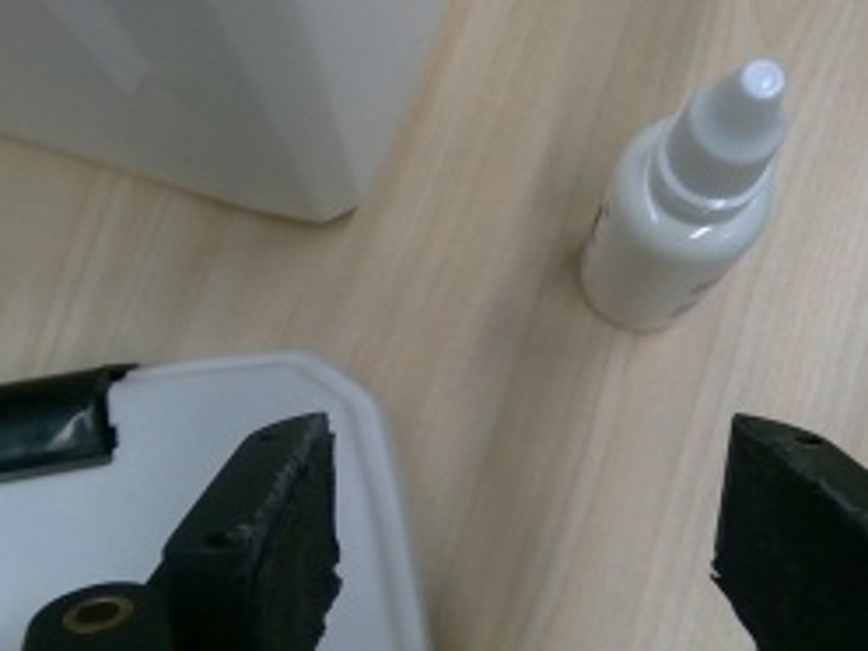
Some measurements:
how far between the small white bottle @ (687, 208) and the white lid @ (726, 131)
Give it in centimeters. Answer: around 1.8 centimeters
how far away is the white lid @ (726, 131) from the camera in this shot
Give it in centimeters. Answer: around 11.5 centimeters
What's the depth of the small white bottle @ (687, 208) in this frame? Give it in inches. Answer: around 5.2 inches
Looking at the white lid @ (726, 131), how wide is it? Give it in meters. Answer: around 0.016 meters
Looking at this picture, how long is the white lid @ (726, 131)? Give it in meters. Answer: around 0.026 meters
